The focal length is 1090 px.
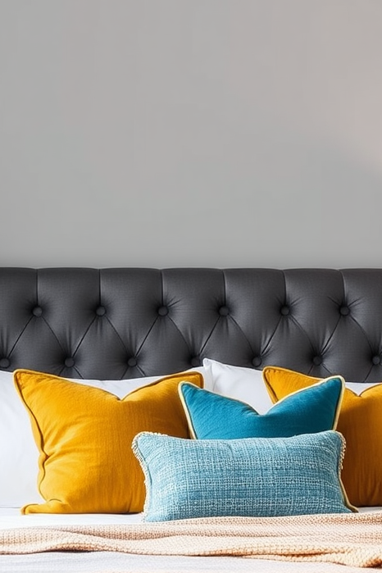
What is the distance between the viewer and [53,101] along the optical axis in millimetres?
3463

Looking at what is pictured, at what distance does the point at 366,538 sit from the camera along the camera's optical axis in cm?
197

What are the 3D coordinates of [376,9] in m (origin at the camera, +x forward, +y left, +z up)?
(3.62, -0.61, 0.90)

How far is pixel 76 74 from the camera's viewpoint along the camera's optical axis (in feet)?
11.4

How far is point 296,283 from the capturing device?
3.38m

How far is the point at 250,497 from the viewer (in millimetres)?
2318

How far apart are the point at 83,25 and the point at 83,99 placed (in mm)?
235

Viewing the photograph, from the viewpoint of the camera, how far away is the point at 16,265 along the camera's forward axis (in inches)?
134

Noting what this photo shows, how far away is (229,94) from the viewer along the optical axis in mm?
3536

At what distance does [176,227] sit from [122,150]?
0.29m

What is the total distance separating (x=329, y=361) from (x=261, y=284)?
1.05 ft

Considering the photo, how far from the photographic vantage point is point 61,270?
130 inches

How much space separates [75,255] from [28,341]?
1.12ft

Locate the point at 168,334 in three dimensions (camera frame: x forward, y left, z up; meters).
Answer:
(3.30, 0.07, -0.15)

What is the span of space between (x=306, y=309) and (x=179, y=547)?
5.24 feet

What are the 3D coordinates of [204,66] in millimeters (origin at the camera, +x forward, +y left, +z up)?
(3533, -44, 699)

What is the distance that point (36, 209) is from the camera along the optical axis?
3.43 metres

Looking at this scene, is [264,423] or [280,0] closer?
[264,423]

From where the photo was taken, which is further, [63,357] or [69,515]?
[63,357]

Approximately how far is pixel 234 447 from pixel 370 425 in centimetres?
50
